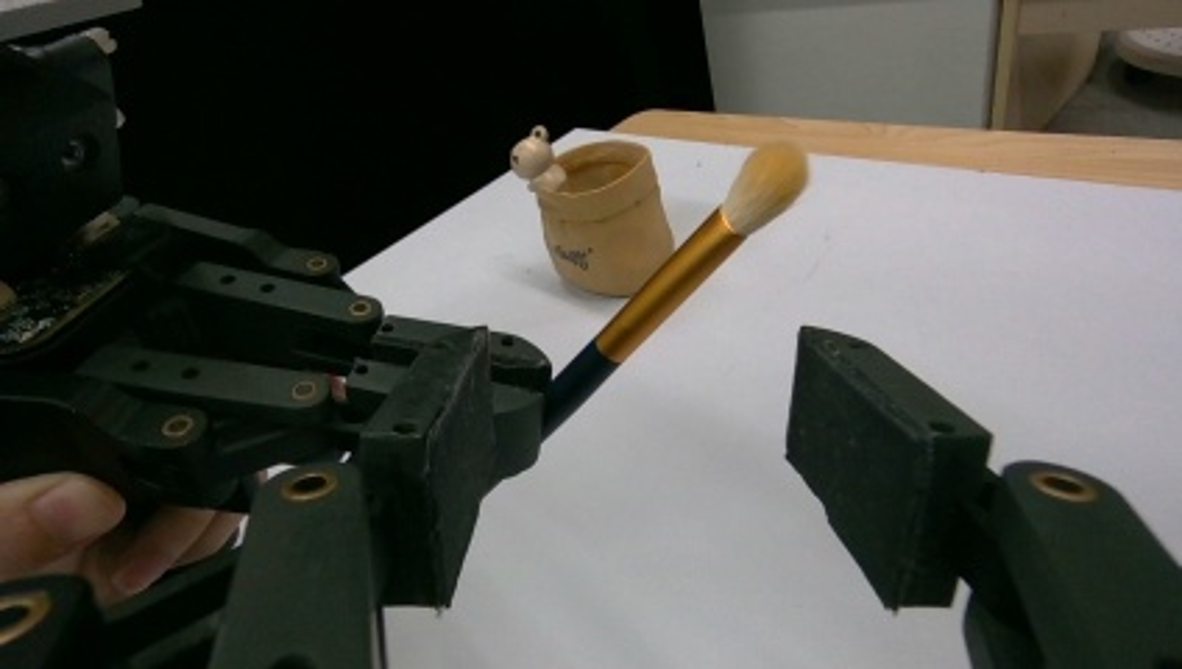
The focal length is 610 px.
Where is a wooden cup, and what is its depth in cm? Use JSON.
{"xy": [606, 224], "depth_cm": 35.3}
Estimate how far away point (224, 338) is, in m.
0.148
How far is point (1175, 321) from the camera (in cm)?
25.2
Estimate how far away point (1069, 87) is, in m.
1.501
